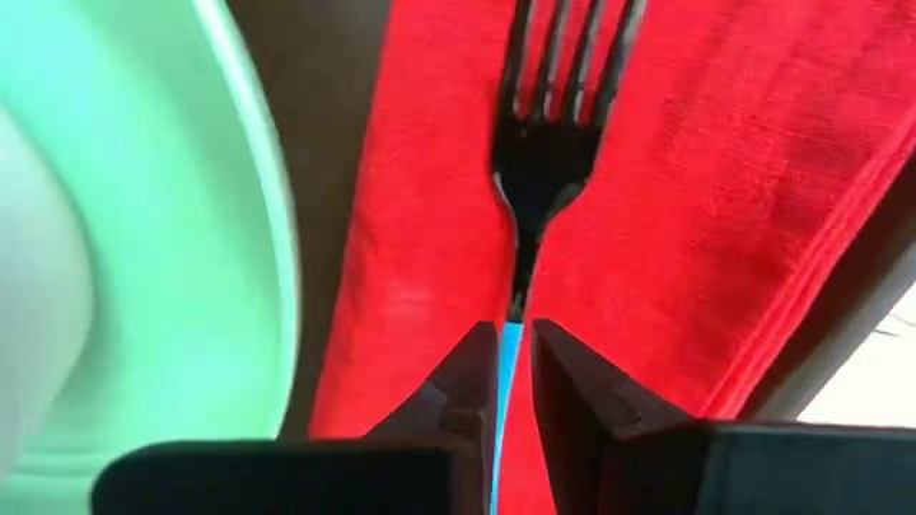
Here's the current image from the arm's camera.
Give the two-axis move, ignoring depth, that centers the gripper on the fork. Use meters. Number only. Count left and up as positive. (-0.008, 0.043)
How far forward, along the gripper's axis, is the teal handle from the tips of the jaws, in meters? Number only. 0.016
Seen from my wrist camera, is the teal handle above or below my line, and how far, in meters? Number only. Count up as positive. -0.011
How far into the scene is the fork, counting from the camera, in meters? Number only. 0.111
